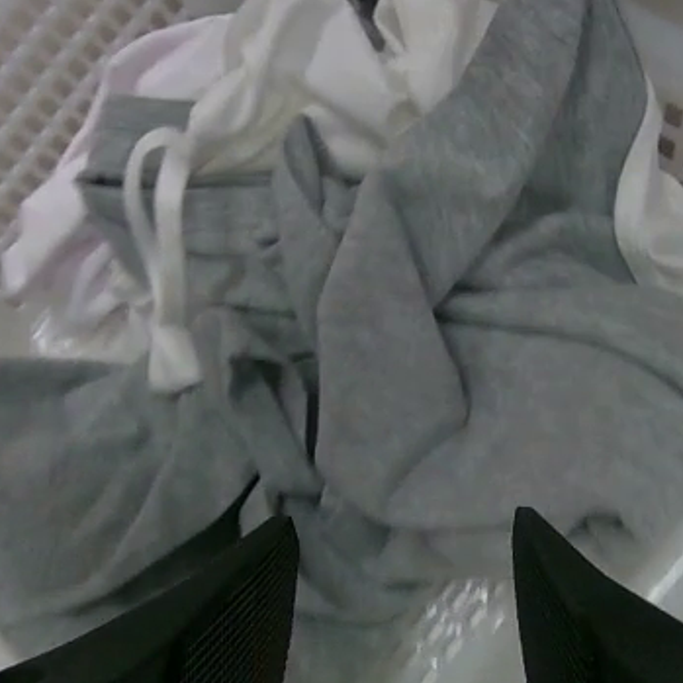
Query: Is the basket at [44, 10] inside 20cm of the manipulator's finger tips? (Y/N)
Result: N
